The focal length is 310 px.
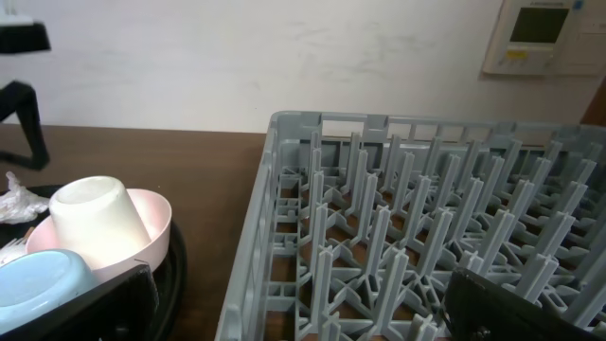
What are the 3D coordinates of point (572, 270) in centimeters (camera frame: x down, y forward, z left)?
(10.6, 32.0, -28.6)

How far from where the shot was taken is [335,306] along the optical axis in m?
0.26

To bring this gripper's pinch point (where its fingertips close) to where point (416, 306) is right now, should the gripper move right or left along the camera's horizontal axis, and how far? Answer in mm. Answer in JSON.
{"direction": "right", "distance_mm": 101}

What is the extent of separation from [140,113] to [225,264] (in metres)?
0.42

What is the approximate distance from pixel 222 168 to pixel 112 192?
9.12 inches

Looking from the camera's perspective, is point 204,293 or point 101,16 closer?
point 204,293

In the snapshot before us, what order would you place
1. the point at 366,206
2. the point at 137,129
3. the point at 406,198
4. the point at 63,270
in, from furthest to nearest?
the point at 137,129
the point at 406,198
the point at 366,206
the point at 63,270

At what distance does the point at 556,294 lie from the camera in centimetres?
28.3

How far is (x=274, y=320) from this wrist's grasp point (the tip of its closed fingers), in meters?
0.19

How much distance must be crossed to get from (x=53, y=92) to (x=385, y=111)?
25.26 inches

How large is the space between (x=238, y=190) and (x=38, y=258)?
10.01 inches

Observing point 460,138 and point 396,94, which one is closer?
point 460,138

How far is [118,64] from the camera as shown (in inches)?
21.95

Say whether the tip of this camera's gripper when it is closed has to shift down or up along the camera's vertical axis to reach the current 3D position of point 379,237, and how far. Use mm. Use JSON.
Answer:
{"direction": "down", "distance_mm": 25}

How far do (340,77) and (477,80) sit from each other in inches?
10.12

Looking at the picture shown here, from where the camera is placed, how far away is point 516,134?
42.9cm

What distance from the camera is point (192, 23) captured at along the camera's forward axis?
0.52 meters

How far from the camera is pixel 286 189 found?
432mm

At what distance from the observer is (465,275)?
8.6 centimetres

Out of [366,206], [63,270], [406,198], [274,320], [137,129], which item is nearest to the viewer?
[63,270]

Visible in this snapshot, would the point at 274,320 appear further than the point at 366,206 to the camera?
No

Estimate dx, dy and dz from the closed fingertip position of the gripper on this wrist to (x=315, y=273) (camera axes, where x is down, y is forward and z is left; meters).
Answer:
(0.041, 0.130, -0.012)

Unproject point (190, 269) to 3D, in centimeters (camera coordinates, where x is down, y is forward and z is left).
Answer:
(10.3, 31.5, 11.3)

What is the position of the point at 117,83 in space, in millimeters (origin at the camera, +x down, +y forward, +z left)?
(-161, 575, 344)

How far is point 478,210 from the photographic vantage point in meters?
0.39

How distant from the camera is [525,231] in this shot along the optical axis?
0.36 meters

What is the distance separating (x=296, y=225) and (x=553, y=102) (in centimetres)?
57.7
